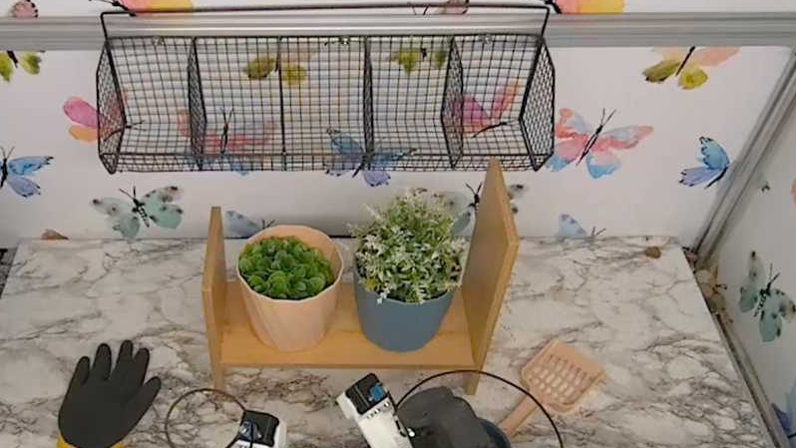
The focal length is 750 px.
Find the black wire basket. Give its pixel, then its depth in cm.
(478, 89), 99.6 cm
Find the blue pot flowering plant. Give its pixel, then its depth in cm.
(408, 254), 90.2 cm
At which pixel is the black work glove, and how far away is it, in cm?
(104, 391), 103.6 cm
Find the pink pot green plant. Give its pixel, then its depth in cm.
(289, 277), 93.0 cm
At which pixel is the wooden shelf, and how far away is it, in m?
(497, 222), 0.862 m
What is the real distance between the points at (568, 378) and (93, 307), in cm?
71.7
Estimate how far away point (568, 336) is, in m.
1.121
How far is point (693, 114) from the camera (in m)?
1.058
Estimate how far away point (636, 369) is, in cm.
108.7
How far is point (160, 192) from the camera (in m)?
1.195
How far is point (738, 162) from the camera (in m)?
1.125
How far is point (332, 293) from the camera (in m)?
0.928
